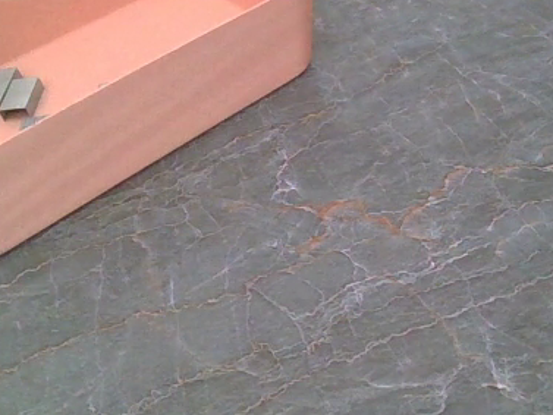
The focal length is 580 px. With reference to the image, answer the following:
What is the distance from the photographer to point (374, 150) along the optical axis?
22.1 cm

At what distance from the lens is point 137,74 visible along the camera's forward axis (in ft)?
0.66

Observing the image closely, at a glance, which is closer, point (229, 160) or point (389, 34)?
point (229, 160)

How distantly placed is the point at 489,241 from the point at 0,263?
17.2cm

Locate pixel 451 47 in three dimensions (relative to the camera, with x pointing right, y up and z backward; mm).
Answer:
(79, 72, -255)

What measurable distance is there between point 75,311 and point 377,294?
0.10 metres

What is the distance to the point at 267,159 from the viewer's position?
0.23m

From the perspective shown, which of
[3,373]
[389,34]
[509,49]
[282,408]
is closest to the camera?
[282,408]

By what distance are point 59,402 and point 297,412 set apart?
0.07m

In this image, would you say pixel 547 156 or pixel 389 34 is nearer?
pixel 547 156

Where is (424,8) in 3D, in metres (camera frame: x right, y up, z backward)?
(0.073, 0.097, -0.279)

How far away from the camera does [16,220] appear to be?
0.21 meters

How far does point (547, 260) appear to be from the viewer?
0.17m

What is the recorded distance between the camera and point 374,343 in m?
0.17

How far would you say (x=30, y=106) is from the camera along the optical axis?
268 millimetres

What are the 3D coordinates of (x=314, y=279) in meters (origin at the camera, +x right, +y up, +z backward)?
(0.013, -0.024, -0.186)

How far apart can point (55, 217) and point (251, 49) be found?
0.10 metres

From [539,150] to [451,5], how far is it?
0.347 feet

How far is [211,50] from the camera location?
21.4 cm

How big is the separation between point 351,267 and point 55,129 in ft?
0.35

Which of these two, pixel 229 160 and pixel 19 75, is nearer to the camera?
pixel 229 160

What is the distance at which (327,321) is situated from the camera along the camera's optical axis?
0.17 m

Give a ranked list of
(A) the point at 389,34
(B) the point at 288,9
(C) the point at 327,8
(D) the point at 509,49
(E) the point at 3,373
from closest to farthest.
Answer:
1. (E) the point at 3,373
2. (B) the point at 288,9
3. (D) the point at 509,49
4. (A) the point at 389,34
5. (C) the point at 327,8
